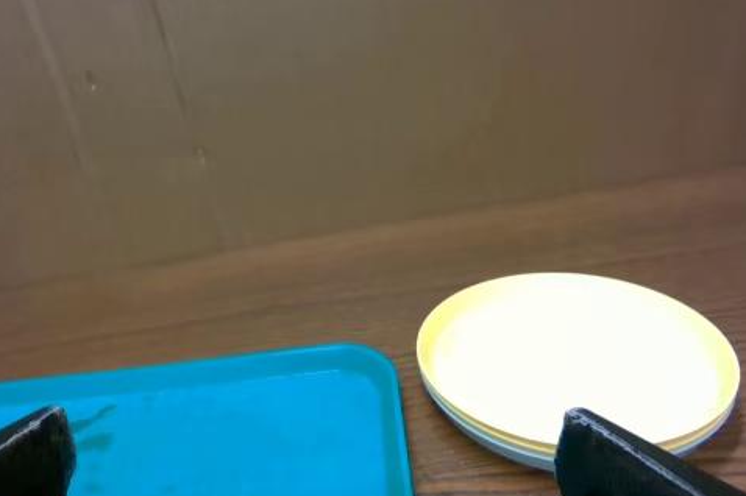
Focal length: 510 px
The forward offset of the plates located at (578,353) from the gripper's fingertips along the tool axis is 0.218 metres.
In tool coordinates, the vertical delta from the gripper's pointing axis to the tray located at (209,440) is 0.195 metres down.
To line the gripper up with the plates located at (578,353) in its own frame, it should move 0.184 metres right and 0.140 metres down.
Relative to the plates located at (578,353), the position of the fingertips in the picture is lower.
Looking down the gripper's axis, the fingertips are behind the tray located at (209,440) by 0.191 metres.
